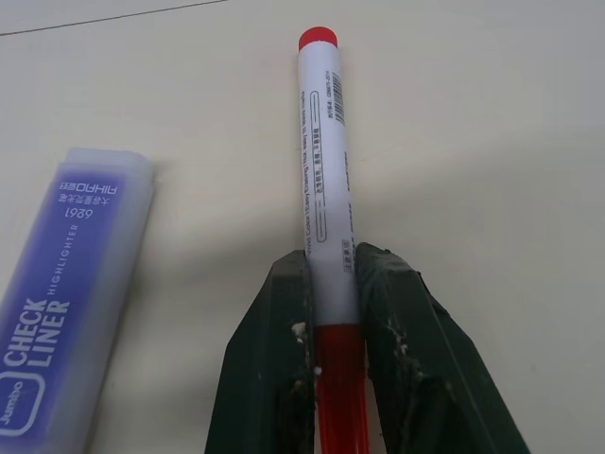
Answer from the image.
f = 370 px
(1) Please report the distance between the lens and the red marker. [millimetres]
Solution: 103 mm
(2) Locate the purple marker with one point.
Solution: (66, 294)
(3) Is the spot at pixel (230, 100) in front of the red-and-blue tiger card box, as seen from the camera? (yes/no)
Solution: Red-and-blue tiger card box not found
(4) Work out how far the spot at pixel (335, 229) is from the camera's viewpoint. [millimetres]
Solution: 98 mm
